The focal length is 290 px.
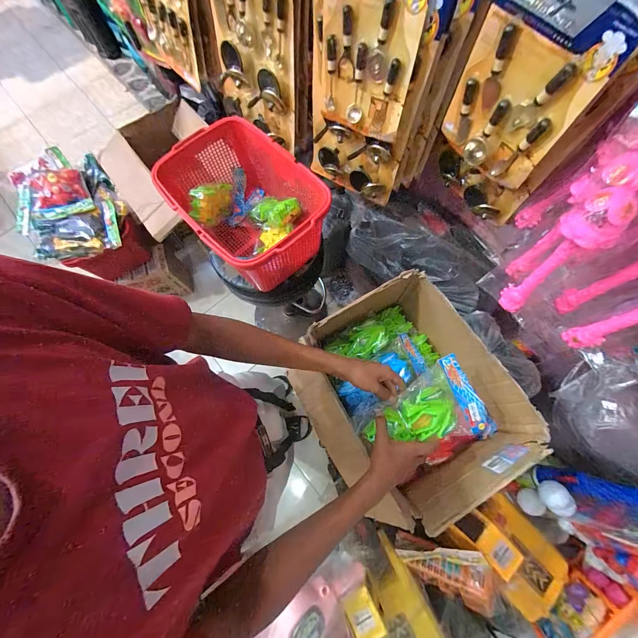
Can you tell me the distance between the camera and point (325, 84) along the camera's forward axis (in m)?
0.660

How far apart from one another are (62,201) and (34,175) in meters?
0.168

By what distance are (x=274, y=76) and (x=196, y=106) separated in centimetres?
83.4

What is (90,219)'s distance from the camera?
3.386ft

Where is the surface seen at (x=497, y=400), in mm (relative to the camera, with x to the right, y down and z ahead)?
(390, 177, 629)

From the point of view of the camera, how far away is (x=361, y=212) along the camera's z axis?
3.437 ft

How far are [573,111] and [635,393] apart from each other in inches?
25.82

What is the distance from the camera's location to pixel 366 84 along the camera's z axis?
61.3 cm

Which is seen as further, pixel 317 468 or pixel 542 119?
pixel 317 468

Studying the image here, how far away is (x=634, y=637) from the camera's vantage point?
70.4 cm

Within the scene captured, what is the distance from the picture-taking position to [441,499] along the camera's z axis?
1.822 feet

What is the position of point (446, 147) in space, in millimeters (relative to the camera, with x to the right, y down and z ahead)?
(340, -455, 769)

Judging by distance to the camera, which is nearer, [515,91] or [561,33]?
[561,33]

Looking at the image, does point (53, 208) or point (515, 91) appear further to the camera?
point (53, 208)

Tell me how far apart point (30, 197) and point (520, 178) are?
1.528 metres

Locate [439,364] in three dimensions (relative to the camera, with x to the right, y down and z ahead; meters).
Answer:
(0.236, 0.089, 0.563)

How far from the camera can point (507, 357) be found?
31.23 inches

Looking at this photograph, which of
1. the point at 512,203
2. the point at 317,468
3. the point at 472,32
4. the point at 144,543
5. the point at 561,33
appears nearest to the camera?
the point at 144,543

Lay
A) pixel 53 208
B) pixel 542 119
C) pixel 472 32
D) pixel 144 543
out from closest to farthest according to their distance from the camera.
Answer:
pixel 144 543, pixel 542 119, pixel 472 32, pixel 53 208

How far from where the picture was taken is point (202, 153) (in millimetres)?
758

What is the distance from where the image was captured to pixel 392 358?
0.706 meters

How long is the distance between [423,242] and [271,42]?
663mm

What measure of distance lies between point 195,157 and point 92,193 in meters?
0.633
